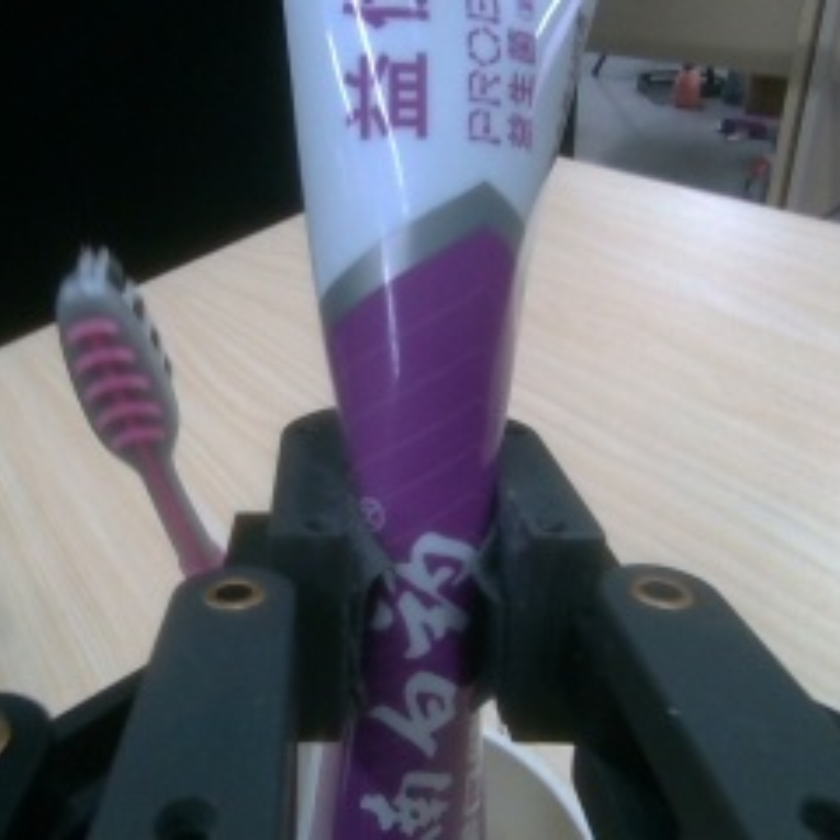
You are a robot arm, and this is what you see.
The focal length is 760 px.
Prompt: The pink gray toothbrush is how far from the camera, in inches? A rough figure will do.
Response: about 4 inches

